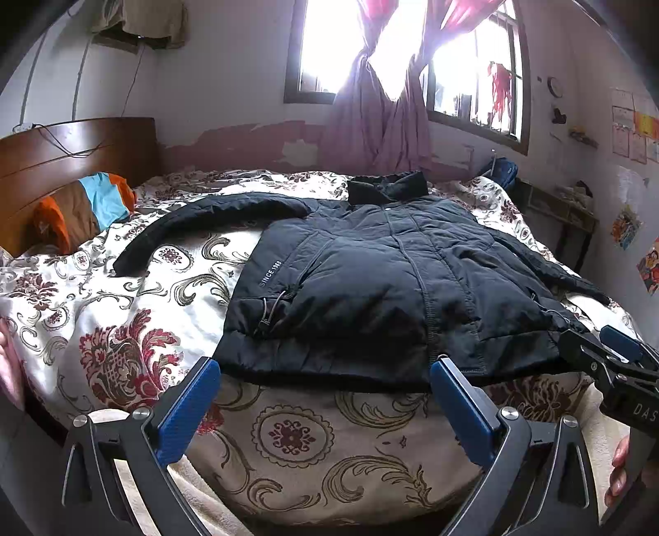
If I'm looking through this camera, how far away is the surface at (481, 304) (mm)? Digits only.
256

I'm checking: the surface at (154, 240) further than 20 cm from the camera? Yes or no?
Yes

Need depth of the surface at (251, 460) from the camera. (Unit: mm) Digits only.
194

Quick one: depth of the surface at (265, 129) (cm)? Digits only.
128.7

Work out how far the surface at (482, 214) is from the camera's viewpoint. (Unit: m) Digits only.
1.107

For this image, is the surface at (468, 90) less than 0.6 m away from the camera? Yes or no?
No

